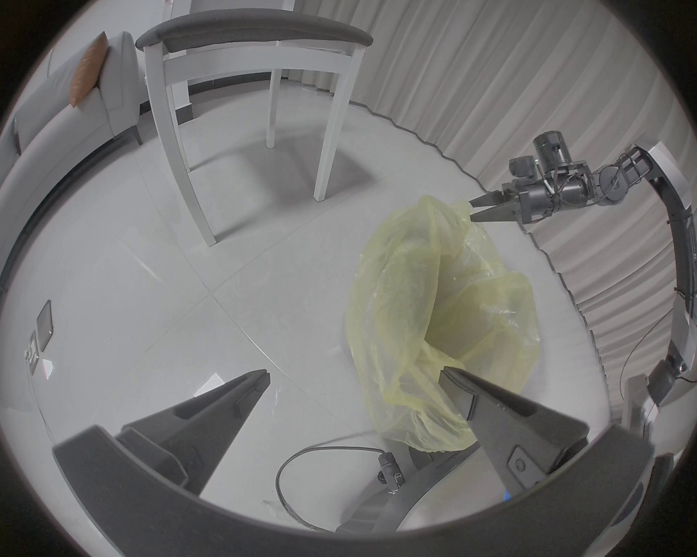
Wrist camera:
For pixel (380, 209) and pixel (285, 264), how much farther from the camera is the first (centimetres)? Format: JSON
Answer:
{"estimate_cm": 17.9}
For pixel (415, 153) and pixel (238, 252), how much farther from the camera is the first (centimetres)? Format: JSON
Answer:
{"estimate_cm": 53.9}
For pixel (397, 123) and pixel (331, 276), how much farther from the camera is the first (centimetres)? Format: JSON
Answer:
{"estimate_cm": 63.2}
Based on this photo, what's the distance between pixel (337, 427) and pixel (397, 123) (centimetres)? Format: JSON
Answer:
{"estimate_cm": 166.6}
